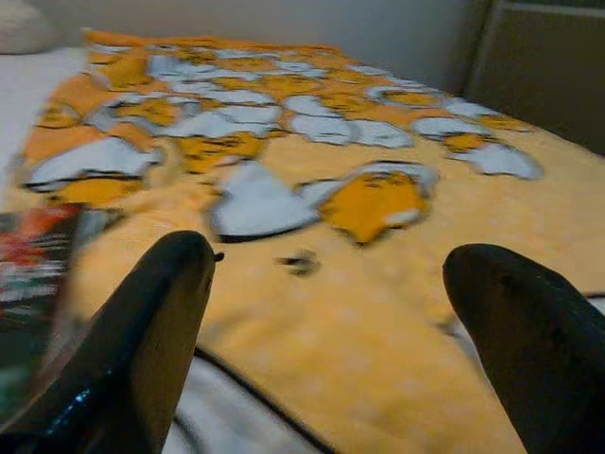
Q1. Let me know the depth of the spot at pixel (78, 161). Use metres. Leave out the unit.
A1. 0.434

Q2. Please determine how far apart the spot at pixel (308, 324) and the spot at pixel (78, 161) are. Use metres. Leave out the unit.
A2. 0.357

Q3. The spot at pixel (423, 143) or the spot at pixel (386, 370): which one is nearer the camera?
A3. spot at pixel (386, 370)

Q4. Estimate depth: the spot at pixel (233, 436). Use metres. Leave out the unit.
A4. 0.191

